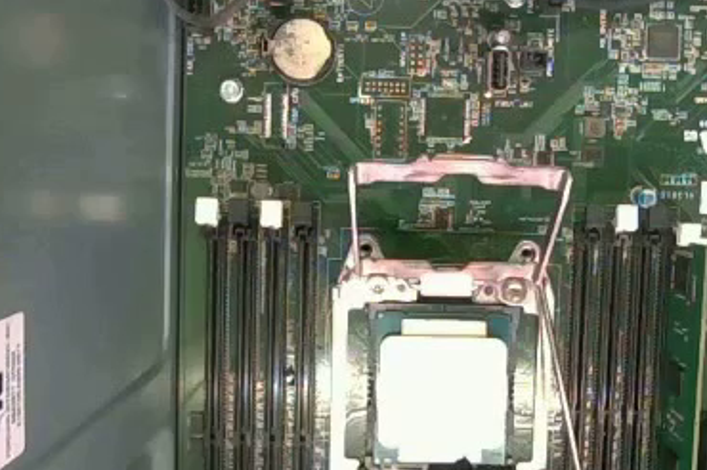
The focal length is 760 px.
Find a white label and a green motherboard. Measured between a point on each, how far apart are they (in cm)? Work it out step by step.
White label: at (2, 394), depth ≈ 15.3 cm
Green motherboard: at (396, 111), depth ≈ 26.3 cm
Difference in the image plane ≈ 10.4 cm
Depth difference = 26.3 - 15.3 = 11.0 cm
Distance = sqrt(difference in the image plane^2 + depth difference^2) = sqrt(10.4^2 + 11.0^2) = 15.1 cm
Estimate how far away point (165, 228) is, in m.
0.26
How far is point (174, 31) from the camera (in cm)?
25.2
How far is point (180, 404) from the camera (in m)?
0.27
